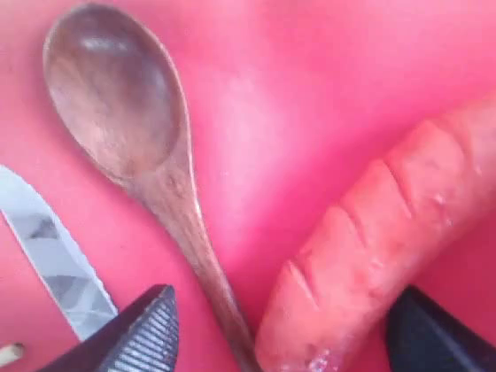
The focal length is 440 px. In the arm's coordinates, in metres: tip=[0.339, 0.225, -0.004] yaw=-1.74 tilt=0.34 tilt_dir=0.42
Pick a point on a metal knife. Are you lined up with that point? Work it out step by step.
Metal knife: pixel (53, 257)
Where the gripper would land: (279, 310)
Gap right in the picture: about -0.076 m
Gap up in the picture: about 0.008 m
Picture right, in the arm's axes = (cos(yaw), sin(yaw)) = (cos(-1.74), sin(-1.74)) = (-0.168, -0.986)
Picture up, in the arm's axes = (-sin(yaw), cos(yaw)) = (0.986, -0.168)
Move = gap right * picture right + gap up * picture up = -0.076 * (-0.168, -0.986) + 0.008 * (0.986, -0.168) = (0.021, 0.074) m
New position = tip + move = (0.339, 0.225) + (0.021, 0.074) = (0.360, 0.299) m
Length of the move = sqrt(0.021^2 + 0.074^2) = 0.077 m
Lined up (within 0.02 m)? 0.077 >= 0.02, so no
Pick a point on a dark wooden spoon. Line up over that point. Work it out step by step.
Dark wooden spoon: pixel (111, 89)
Where the gripper would land: (279, 310)
Gap right in the picture: about -0.053 m
Gap up in the picture: about 0.061 m
Picture right, in the arm's axes = (cos(yaw), sin(yaw)) = (cos(-1.74), sin(-1.74)) = (-0.168, -0.986)
Picture up, in the arm's axes = (-sin(yaw), cos(yaw)) = (0.986, -0.168)
Move = gap right * picture right + gap up * picture up = -0.053 * (-0.168, -0.986) + 0.061 * (0.986, -0.168) = (0.069, 0.042) m
New position = tip + move = (0.339, 0.225) + (0.069, 0.042) = (0.408, 0.267) m
Length of the move = sqrt(0.069^2 + 0.042^2) = 0.081 m
Lined up before the move (within 0.02 m)? 0.081 >= 0.02, so no
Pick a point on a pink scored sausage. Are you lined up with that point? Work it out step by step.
Pink scored sausage: pixel (407, 222)
Where the gripper would land: (279, 310)
Gap right in the picture: about 0.031 m
Gap up in the picture: about 0.028 m
Picture right, in the arm's axes = (cos(yaw), sin(yaw)) = (cos(-1.74), sin(-1.74)) = (-0.168, -0.986)
Picture up, in the arm's axes = (-sin(yaw), cos(yaw)) = (0.986, -0.168)
Move = gap right * picture right + gap up * picture up = 0.031 * (-0.168, -0.986) + 0.028 * (0.986, -0.168) = (0.022, -0.035) m
New position = tip + move = (0.339, 0.225) + (0.022, -0.035) = (0.361, 0.190) m
Length of the move = sqrt(0.022^2 + (-0.035)^2) = 0.041 m
Lined up (within 0.02 m)? 0.041 >= 0.02, so no
